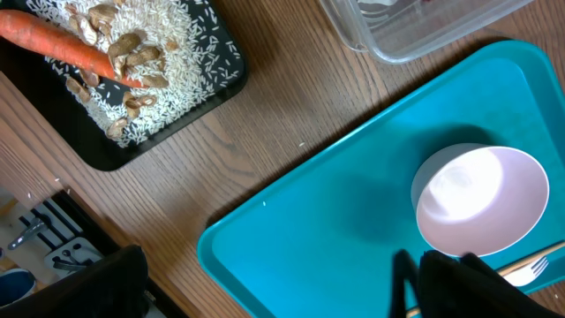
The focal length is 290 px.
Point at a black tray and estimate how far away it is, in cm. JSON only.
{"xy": [24, 66], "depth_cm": 27.3}
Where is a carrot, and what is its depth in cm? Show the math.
Position in the image: (36, 35)
Edge pixels: (53, 57), (63, 30)
Size in the image = √((63 − 53)² + (57 − 30)²) = 29 px
Real size ≈ 2.6 cm
Distance from the camera = focal length × real size ÷ size in the image = 290 × 2.6 ÷ 29 = 26.0 cm
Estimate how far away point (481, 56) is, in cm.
26.5
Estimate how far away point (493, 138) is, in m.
0.297
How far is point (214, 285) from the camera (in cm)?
37.9
